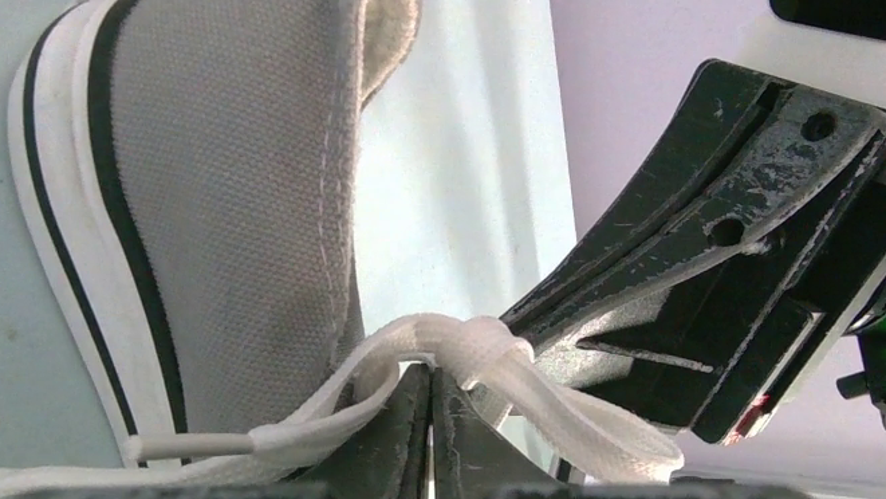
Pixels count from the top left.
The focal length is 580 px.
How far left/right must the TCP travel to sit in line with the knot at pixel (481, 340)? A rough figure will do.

Right by 1 centimetre.

